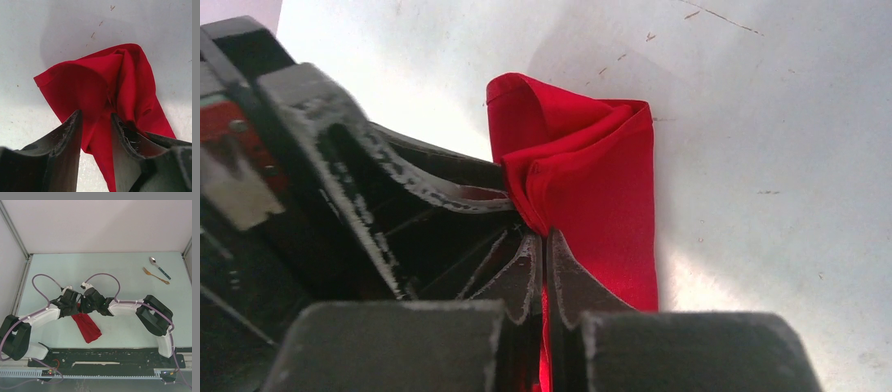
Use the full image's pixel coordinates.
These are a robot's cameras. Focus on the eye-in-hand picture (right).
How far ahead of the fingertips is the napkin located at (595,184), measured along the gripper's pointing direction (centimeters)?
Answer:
1.7 cm
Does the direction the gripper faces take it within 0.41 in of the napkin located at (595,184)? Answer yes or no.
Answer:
no
